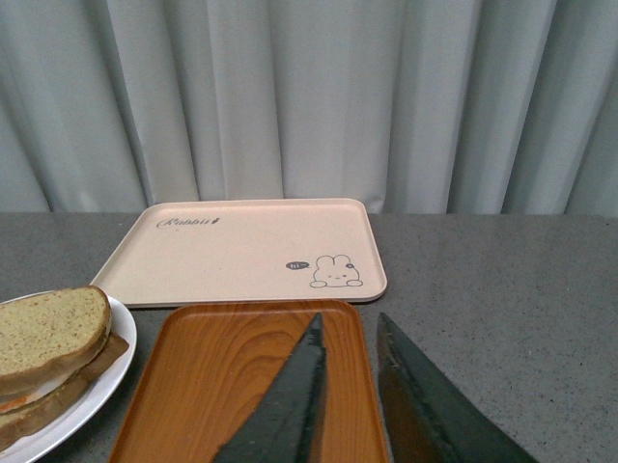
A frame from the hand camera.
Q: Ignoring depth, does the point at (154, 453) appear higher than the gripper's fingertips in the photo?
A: no
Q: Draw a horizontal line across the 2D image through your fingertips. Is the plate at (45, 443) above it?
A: no
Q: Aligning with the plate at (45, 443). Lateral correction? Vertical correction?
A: 0.203 metres to the left; 0.203 metres down
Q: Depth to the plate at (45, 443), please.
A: 0.281 metres
